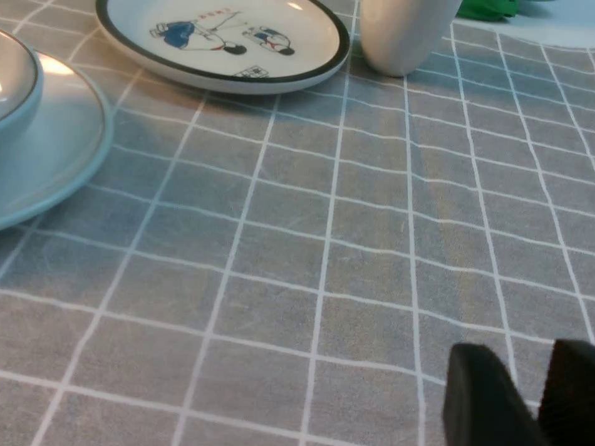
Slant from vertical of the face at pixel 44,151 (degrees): 72 degrees
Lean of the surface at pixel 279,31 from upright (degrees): 84 degrees
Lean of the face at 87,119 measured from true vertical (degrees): 79 degrees
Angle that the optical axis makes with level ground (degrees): 42 degrees
